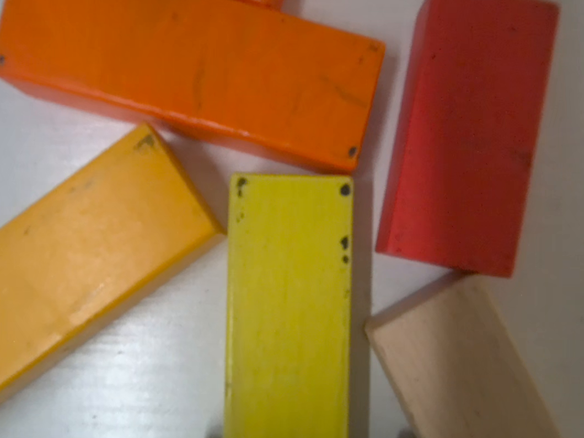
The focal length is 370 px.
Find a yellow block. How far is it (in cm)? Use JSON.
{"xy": [289, 335], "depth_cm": 8.4}
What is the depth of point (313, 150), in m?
0.087
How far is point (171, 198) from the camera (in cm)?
8.8
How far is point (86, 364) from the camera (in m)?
0.101
